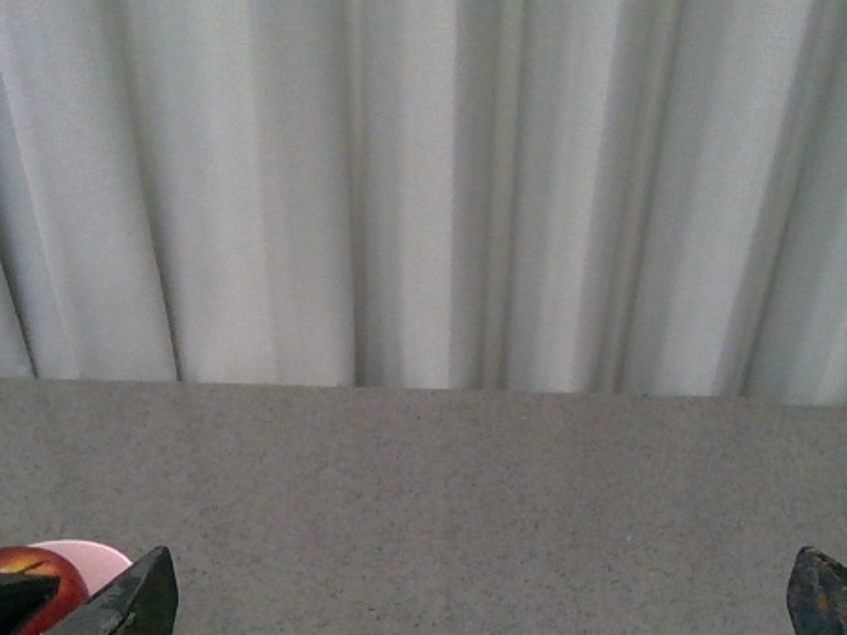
Question: Sideways move to line up with the apple near [15, 558], please. (Unit: m) Number only. Use signs: + is right.
Answer: -0.220

Question: How far in front of the tool tip does the apple near [15, 558] sit along the gripper's pointing direction, ignoring sideways offset in m? Number only.
Answer: 0.227

